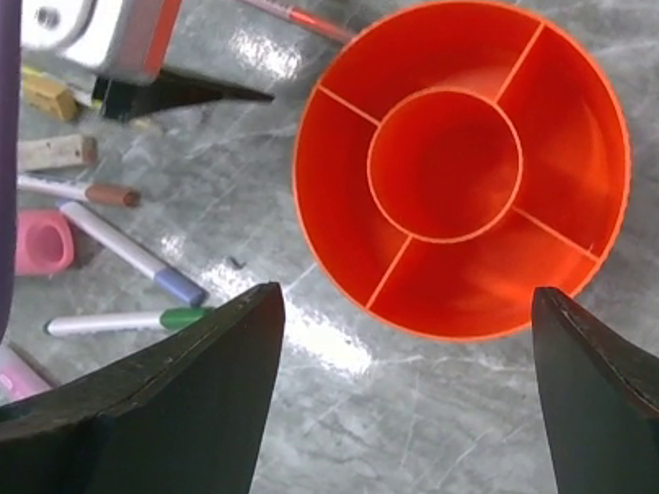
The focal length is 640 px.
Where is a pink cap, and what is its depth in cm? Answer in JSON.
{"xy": [43, 235], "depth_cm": 40.5}
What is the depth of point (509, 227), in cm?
34.0
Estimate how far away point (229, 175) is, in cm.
41.0
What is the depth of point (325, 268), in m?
0.288
